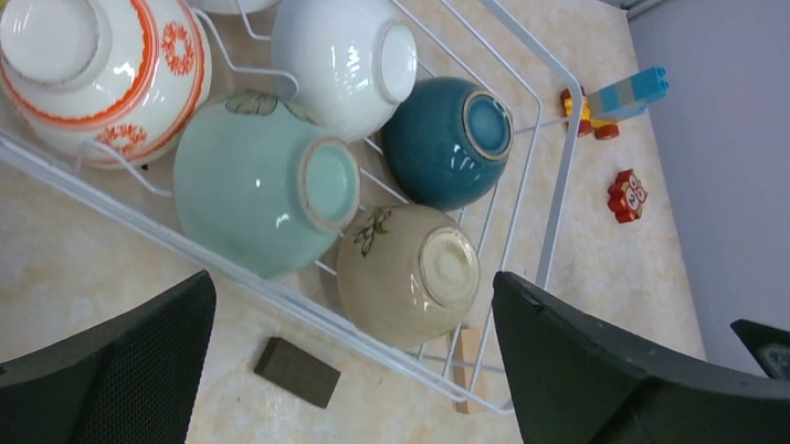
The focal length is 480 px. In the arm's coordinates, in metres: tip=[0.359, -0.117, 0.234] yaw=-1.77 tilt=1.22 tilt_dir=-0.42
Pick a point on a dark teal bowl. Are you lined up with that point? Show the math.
Dark teal bowl: pixel (448, 128)
Where the gripper would land if lowered straight down: (188, 326)
Offset right in the picture ≈ 0.163 m
Offset up in the picture ≈ 0.155 m
Picture right, in the arm's axes = (cos(yaw), sin(yaw)) = (cos(-1.77), sin(-1.77)) = (-0.198, -0.980)
Picture up, in the arm's axes = (-sin(yaw), cos(yaw)) = (0.980, -0.198)
Move = offset right · picture right + offset up · picture up = 0.163 · (-0.198, -0.980) + 0.155 · (0.980, -0.198) = (0.120, -0.190) m
Target = tip + move = (0.359, -0.117) + (0.120, -0.190) = (0.479, -0.307) m
Distance to move = √(0.120² + (-0.190)²) = 0.225 m
Lined up (within 0.02 m)? 0.225 ≥ 0.02, so no
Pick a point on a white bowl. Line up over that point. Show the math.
White bowl: pixel (344, 48)
Where the gripper would land if lowered straight down: (188, 326)
Offset right in the picture ≈ 0.051 m
Offset up in the picture ≈ 0.167 m
Picture right, in the arm's axes = (cos(yaw), sin(yaw)) = (cos(-1.77), sin(-1.77)) = (-0.198, -0.980)
Picture up, in the arm's axes = (-sin(yaw), cos(yaw)) = (0.980, -0.198)
Move = offset right · picture right + offset up · picture up = 0.051 · (-0.198, -0.980) + 0.167 · (0.980, -0.198) = (0.154, -0.083) m
Target = tip + move = (0.359, -0.117) + (0.154, -0.083) = (0.513, -0.200) m
Distance to move = √(0.154² + (-0.083)²) = 0.175 m
Lined up before the move (within 0.02 m)? 0.175 ≥ 0.02, so no
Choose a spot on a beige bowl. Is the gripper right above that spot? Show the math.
Beige bowl: pixel (406, 261)
Where the gripper would land if lowered straight down: (188, 326)
Offset right in the picture ≈ 0.123 m
Offset up in the picture ≈ 0.045 m
Picture right, in the arm's axes = (cos(yaw), sin(yaw)) = (cos(-1.77), sin(-1.77)) = (-0.198, -0.980)
Picture up, in the arm's axes = (-sin(yaw), cos(yaw)) = (0.980, -0.198)
Move = offset right · picture right + offset up · picture up = 0.123 · (-0.198, -0.980) + 0.045 · (0.980, -0.198) = (0.020, -0.129) m
Target = tip + move = (0.359, -0.117) + (0.020, -0.129) = (0.379, -0.246) m
Distance to move = √(0.020² + (-0.129)²) = 0.131 m
Lined up (within 0.02 m)? 0.131 ≥ 0.02, so no
